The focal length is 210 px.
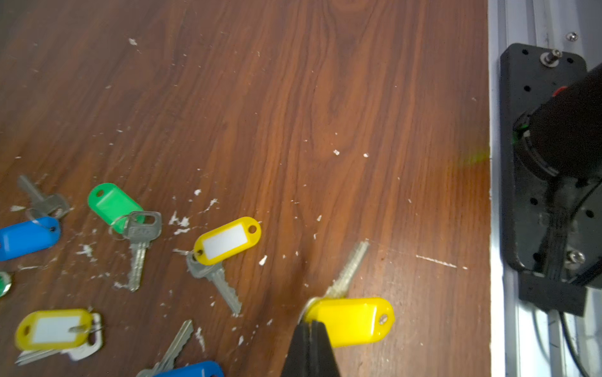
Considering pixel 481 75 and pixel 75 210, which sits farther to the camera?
pixel 481 75

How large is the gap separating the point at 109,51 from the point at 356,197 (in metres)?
0.264

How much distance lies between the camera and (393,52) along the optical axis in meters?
0.223

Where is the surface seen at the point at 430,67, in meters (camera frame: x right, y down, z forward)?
(0.126, -0.109, 0.217)

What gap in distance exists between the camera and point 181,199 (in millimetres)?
167

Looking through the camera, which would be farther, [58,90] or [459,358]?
[58,90]

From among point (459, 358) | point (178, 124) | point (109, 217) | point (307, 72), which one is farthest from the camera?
point (307, 72)

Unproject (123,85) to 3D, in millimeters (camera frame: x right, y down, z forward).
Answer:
(-161, -87, 203)

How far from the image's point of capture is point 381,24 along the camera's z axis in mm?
235

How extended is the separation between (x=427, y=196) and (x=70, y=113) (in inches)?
12.13

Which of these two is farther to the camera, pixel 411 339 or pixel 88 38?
pixel 88 38

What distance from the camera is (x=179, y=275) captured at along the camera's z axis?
5.84 inches

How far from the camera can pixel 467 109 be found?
0.202 meters

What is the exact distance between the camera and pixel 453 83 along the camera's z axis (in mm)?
211

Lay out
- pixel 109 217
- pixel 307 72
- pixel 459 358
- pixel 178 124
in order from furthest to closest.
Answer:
pixel 307 72 → pixel 178 124 → pixel 109 217 → pixel 459 358

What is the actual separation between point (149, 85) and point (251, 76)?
0.092 meters

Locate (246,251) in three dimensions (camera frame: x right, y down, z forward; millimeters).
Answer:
(-40, 44, 155)

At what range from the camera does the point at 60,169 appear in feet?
0.572

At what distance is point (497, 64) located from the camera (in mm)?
220

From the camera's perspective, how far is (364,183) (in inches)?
6.87

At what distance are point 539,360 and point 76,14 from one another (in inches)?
18.94

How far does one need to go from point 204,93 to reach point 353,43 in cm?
15.3

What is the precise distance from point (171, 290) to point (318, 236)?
0.359ft
